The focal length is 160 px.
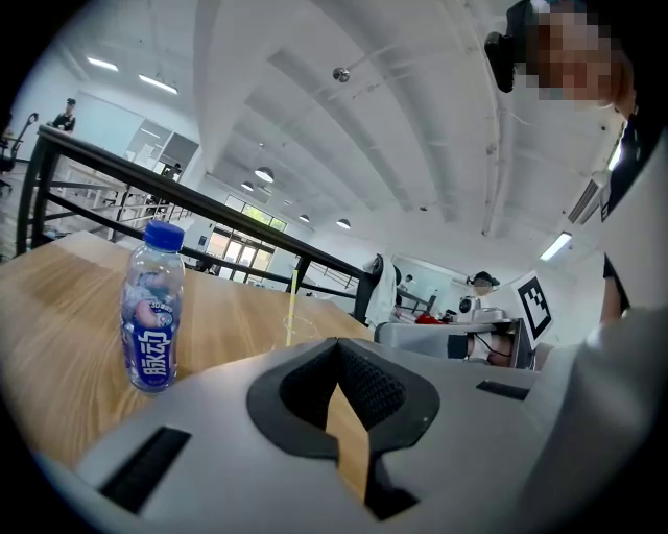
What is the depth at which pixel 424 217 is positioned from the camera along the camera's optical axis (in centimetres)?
489.7

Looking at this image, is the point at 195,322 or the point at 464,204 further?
the point at 464,204

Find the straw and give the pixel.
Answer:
(291, 308)

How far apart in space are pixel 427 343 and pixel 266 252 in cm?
704.0

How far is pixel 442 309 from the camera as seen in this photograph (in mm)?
4849

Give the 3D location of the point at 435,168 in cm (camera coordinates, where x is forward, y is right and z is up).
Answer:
(277.8, 217.6, 210.2)

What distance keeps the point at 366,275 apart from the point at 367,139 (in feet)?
11.98

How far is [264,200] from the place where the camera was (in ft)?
20.30

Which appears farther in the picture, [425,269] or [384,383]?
[425,269]

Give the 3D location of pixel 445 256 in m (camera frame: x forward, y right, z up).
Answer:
(4.491, 3.529, 0.279)

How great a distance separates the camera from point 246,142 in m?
3.96

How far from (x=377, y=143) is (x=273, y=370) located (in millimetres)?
4200

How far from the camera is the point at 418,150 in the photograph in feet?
8.65

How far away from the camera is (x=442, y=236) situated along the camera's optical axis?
179.55 inches

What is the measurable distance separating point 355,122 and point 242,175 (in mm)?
4895

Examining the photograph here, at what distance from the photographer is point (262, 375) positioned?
61 millimetres

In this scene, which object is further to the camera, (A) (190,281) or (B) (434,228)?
(B) (434,228)

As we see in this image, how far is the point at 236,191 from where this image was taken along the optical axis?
5562mm

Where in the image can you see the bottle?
[152, 308]
